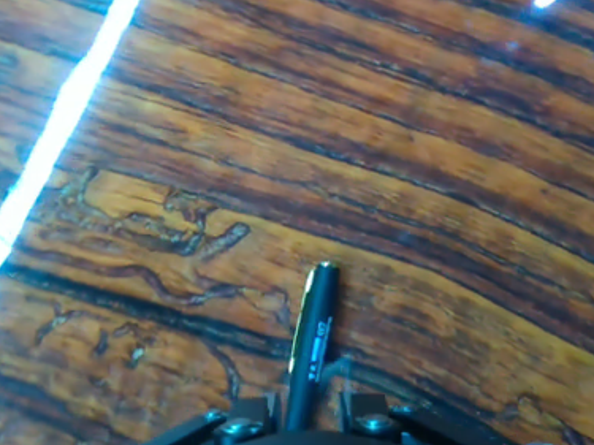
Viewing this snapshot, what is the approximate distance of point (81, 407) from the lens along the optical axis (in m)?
0.346

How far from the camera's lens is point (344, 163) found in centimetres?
33.3

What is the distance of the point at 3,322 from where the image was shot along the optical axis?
35.0 cm

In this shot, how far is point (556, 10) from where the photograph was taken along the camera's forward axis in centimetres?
32.2

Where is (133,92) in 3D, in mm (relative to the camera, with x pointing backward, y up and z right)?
(-343, 62, -78)

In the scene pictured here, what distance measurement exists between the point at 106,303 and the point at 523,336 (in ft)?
0.640

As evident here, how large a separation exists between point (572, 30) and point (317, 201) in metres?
0.140

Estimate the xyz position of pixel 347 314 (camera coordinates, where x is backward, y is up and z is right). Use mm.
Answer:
(-334, -43, 24)

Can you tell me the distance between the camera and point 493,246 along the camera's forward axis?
1.070 feet

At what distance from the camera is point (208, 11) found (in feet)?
1.112

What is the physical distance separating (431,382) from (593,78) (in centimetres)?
15.7

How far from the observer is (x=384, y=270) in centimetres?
33.1

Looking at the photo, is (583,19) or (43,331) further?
(43,331)

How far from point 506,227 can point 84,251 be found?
0.198 metres

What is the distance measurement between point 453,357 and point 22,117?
0.233 meters

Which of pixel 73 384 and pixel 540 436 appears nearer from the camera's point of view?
pixel 540 436

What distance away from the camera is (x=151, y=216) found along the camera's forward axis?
342 mm

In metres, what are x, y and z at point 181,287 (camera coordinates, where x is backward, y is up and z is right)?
(-0.341, -0.031, -0.055)

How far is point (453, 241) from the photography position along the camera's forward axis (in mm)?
328

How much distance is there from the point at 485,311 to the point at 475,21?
13.4 cm
